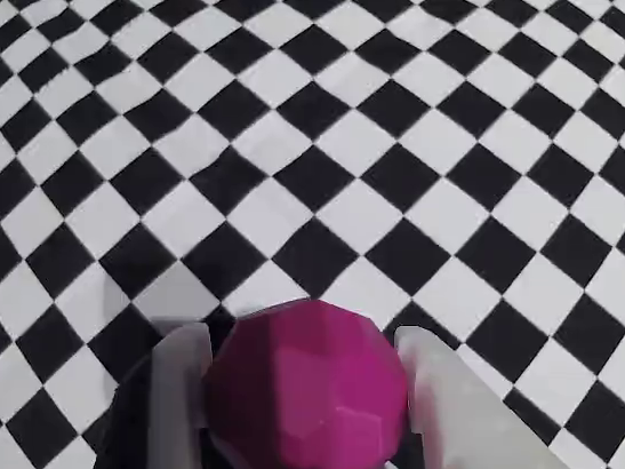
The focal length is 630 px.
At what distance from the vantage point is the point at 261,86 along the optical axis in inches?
8.83

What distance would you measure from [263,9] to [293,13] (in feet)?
0.042

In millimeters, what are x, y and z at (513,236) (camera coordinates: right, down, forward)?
(65, 0, 194)

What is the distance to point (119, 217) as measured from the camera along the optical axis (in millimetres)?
201

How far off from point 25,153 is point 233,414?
0.162m

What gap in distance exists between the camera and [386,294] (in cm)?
18.6

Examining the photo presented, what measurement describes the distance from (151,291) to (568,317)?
5.13 inches

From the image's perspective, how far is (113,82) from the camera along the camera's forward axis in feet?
0.751

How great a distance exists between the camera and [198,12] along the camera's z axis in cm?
24.5

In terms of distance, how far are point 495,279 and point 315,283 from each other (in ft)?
0.182

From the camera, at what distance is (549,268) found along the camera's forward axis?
0.188 metres

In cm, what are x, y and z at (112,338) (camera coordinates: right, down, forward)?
(-6.2, 3.2, 18.2)

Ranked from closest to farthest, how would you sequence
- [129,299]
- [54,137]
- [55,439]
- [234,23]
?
1. [55,439]
2. [129,299]
3. [54,137]
4. [234,23]

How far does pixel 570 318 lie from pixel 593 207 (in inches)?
1.68

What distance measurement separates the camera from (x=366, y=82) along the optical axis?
224 millimetres

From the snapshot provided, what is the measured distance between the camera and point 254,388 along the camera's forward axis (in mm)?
99

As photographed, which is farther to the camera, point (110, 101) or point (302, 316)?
point (110, 101)

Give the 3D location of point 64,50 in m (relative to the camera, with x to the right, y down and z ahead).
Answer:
(-0.108, -0.079, 0.239)

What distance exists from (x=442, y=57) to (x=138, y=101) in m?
0.117

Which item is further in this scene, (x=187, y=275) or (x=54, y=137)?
(x=54, y=137)

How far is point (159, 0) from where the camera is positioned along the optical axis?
25.0 cm

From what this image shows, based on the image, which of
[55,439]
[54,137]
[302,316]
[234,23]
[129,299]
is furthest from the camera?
[234,23]

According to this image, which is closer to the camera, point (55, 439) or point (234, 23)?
point (55, 439)
